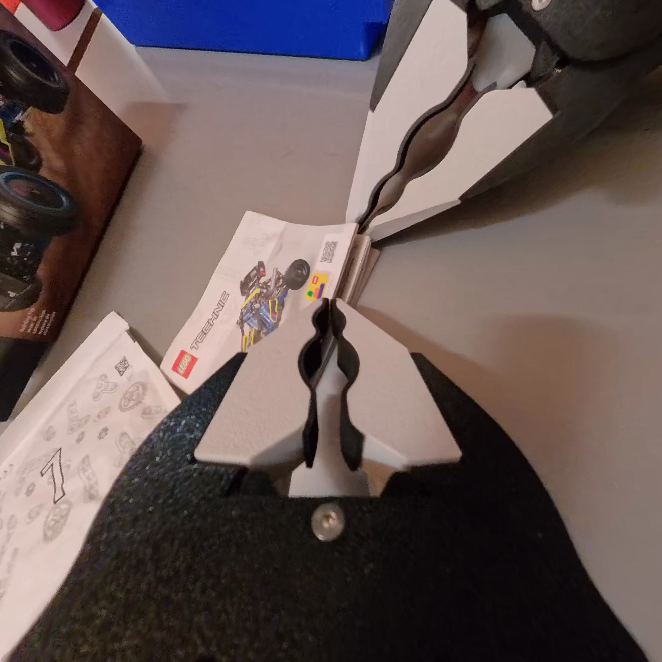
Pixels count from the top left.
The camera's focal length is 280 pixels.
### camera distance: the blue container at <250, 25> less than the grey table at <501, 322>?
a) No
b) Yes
a

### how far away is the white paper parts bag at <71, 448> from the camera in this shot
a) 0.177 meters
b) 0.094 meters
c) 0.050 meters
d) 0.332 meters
a

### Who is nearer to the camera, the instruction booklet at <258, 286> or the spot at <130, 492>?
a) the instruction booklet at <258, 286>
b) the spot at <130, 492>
b

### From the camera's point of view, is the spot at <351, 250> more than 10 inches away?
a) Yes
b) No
b

